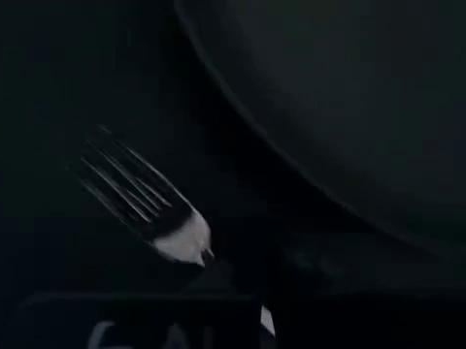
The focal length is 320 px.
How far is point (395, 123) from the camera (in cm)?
13.5
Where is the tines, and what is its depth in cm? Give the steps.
Location: (144, 198)
Opposite edges: (86, 146), (174, 229)
Apparent size = sqrt((174 - 86)^2 + (229 - 146)^2) = 121 px
Physical size: about 4.7 cm
Depth = focal length * physical size / apparent size = 320 * 4.7 / 121 = 12.4 cm
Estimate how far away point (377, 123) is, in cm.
13.4
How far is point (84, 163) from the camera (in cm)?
11.9
